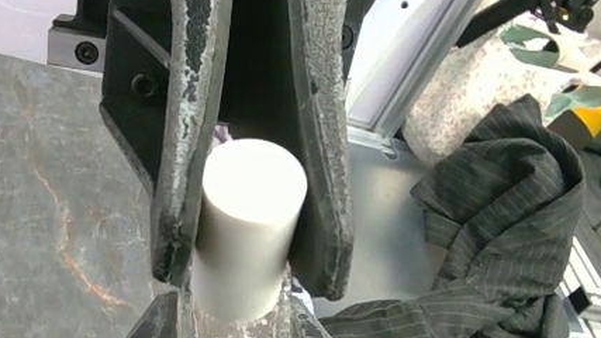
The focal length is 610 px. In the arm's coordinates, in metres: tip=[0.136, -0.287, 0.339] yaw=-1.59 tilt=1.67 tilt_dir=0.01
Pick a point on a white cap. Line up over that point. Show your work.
White cap: pixel (256, 182)
Spot straight below the gripper: (231, 305)
Offset right in the picture ≈ -0.013 m, ignoring height (the point only appears right of the landing spot because of the viewpoint)
Offset up in the picture ≈ -0.026 m, ignoring height (the point only appears above the landing spot because of the viewpoint)
Picture right, in the arm's axes = (cos(yaw), sin(yaw)) = (cos(-1.59), sin(-1.59)) = (-0.019, -1.000)
Picture up, in the arm's axes = (-sin(yaw), cos(yaw)) = (1.000, -0.019)
Move = offset right · picture right + offset up · picture up = -0.013 · (-0.019, -1.000) + (-0.026) · (1.000, -0.019) = (-0.026, 0.013) m
New position = tip + move = (0.136, -0.287) + (-0.026, 0.013) = (0.110, -0.274) m
Distance to move = √((-0.026)² + 0.013²) = 0.029 m
Lined up before moving (within 0.02 m)? 0.029 ≥ 0.02, so no
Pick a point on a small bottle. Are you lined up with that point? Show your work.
Small bottle: pixel (235, 297)
Spot straight below the gripper: (231, 305)
Offset right in the picture ≈ -0.010 m
Offset up in the picture ≈ -0.031 m
Picture right, in the arm's axes = (cos(yaw), sin(yaw)) = (cos(-1.59), sin(-1.59)) = (-0.019, -1.000)
Picture up, in the arm's axes = (-sin(yaw), cos(yaw)) = (1.000, -0.019)
Move = offset right · picture right + offset up · picture up = -0.010 · (-0.019, -1.000) + (-0.031) · (1.000, -0.019) = (-0.031, 0.011) m
New position = tip + move = (0.136, -0.287) + (-0.031, 0.011) = (0.105, -0.276) m
Distance to move = √((-0.031)² + 0.011²) = 0.033 m
Lined up (within 0.02 m)? 0.033 ≥ 0.02, so no
